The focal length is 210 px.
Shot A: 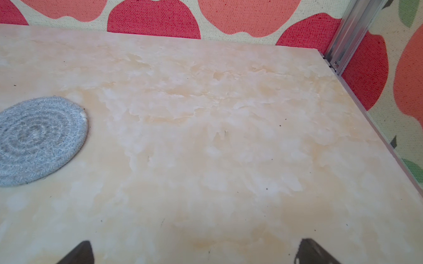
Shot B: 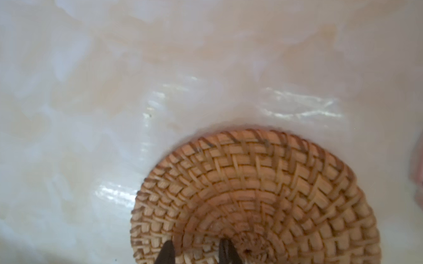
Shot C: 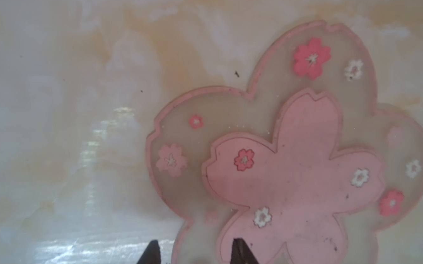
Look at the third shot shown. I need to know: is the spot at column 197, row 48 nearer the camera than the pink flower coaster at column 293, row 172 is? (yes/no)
Yes.

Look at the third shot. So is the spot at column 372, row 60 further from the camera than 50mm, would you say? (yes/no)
Yes.

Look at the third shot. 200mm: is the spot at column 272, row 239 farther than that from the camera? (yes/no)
No.

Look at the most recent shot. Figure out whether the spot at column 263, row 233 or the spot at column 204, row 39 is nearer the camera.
The spot at column 204, row 39 is nearer.

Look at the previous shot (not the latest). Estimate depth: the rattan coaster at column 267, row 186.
I'd estimate 84mm.

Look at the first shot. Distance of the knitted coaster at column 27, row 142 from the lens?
Somewhere near 194mm.

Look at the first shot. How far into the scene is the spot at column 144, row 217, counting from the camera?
Looks like 169mm.

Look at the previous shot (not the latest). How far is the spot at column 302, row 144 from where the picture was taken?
Somewhere near 83mm.

